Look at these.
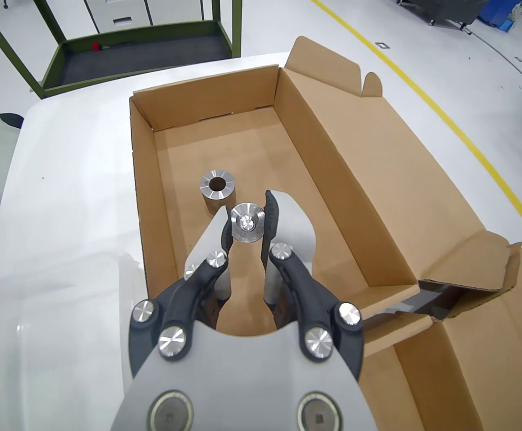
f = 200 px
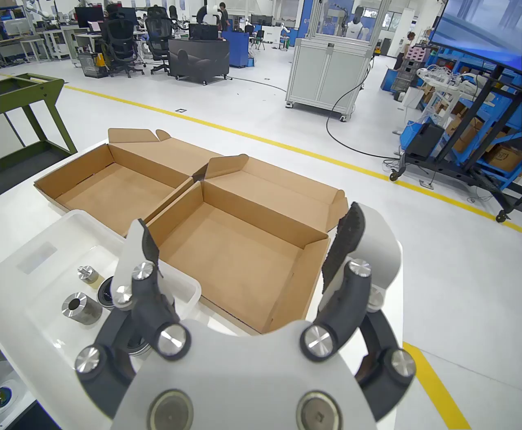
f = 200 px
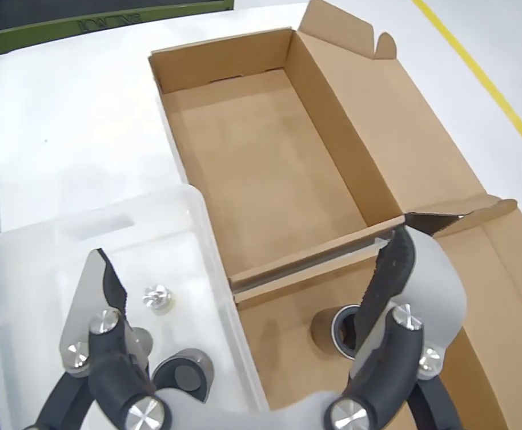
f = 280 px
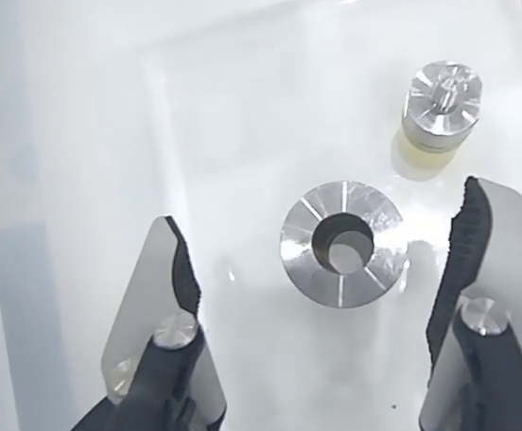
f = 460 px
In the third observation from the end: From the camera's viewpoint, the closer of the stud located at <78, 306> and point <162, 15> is the stud located at <78, 306>.
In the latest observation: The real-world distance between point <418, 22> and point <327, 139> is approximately 6.5cm.
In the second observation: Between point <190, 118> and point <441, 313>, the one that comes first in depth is point <441, 313>.
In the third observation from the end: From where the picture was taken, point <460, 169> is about 175.6cm away.
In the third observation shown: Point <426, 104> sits 50.3cm from the camera.
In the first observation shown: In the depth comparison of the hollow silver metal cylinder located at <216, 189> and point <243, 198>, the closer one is the hollow silver metal cylinder located at <216, 189>.
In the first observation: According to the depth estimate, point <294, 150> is 29.4cm from the camera.
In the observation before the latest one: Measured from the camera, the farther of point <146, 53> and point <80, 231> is point <146, 53>.
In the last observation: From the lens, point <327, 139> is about 18.9cm away.
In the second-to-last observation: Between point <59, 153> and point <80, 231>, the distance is 17.8cm.
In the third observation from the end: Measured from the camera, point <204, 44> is 312.8cm away.
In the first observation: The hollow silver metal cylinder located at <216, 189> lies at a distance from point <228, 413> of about 19.6cm.
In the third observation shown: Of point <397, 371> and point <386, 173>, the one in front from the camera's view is point <397, 371>.
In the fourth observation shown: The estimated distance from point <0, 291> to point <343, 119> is 13.3cm.
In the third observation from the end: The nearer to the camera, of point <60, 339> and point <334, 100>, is point <60, 339>.
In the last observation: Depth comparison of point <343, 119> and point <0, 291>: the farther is point <343, 119>.
